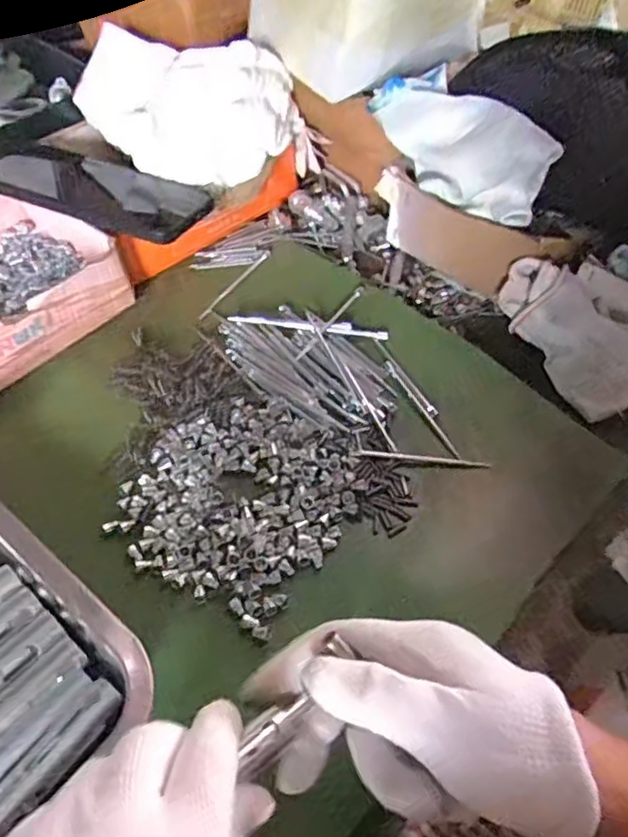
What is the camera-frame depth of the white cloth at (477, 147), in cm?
44.0
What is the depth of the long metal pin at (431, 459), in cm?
39.2
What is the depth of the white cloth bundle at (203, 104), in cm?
48.8
